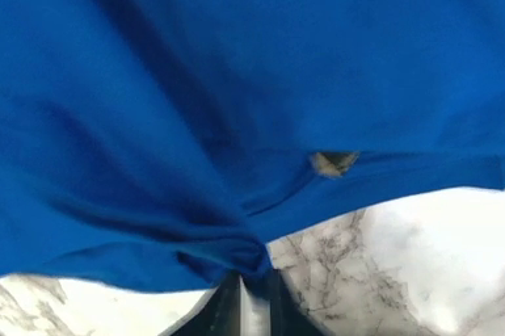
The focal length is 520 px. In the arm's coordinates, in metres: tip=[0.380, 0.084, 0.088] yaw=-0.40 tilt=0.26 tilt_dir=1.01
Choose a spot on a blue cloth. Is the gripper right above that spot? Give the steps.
Blue cloth: pixel (102, 84)
Going straight down, the gripper lands at: (252, 170)
Error right in the image ≈ -0.048 m
Error up in the image ≈ 0.039 m
Image right, in the arm's axes = (cos(yaw), sin(yaw)) = (cos(-0.40), sin(-0.40)) = (0.921, -0.389)
Image up, in the arm's axes = (-sin(yaw), cos(yaw)) = (0.389, 0.921)
Move = error right * image right + error up * image up = -0.048 * (0.921, -0.389) + 0.039 * (0.389, 0.921) = (-0.029, 0.055) m
New position = tip + move = (0.380, 0.084) + (-0.029, 0.055) = (0.351, 0.139) m
Length of the move = sqrt((-0.029)^2 + 0.055^2) = 0.062 m
Lined up (within 0.02 m)? 0.062 >= 0.02, so no
